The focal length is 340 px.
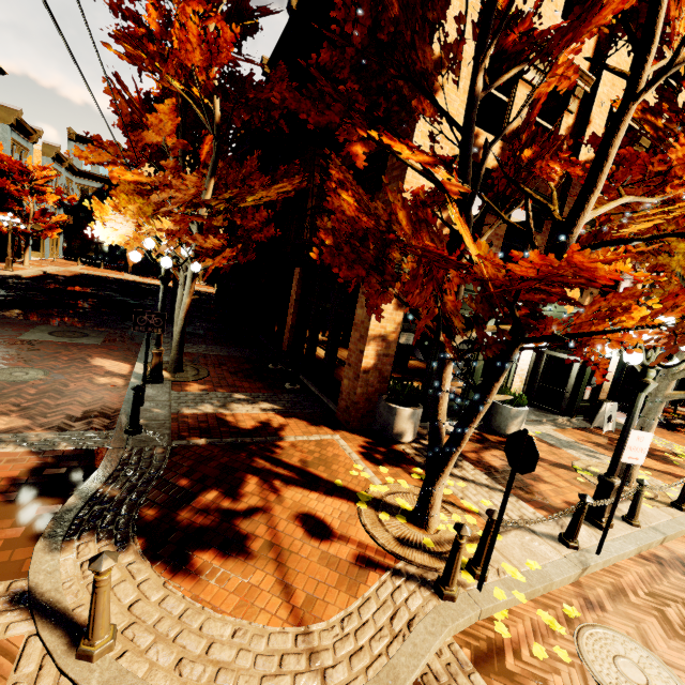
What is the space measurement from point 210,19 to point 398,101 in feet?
17.3

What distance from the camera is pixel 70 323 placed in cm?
1296

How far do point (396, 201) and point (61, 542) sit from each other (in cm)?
539

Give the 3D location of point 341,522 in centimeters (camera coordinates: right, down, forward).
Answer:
(-1, 253, 480)

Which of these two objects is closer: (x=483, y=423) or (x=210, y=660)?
(x=210, y=660)

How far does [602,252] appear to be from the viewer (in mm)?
2848

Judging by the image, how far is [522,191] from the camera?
170 inches

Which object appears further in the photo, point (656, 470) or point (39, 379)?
point (656, 470)

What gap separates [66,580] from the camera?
11.1ft

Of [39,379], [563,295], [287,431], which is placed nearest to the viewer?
[563,295]

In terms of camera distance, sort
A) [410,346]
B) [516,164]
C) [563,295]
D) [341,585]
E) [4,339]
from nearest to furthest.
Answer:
[563,295] < [341,585] < [516,164] < [4,339] < [410,346]

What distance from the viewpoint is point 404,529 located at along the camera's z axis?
487 centimetres

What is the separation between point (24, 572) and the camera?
134 inches

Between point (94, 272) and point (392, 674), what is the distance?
126 ft

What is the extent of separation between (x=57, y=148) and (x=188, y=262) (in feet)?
130

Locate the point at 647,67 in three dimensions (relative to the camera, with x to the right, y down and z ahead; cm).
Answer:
(300, -271, 338)

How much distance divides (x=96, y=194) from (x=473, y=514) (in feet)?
184

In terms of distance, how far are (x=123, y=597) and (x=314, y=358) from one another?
8.01 meters

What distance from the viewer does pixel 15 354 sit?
894cm

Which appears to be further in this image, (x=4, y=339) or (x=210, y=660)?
(x=4, y=339)

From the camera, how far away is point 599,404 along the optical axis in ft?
40.6

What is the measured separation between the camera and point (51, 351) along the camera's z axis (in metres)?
9.66

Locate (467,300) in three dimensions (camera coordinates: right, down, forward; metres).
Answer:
(1.34, -0.45, 3.69)
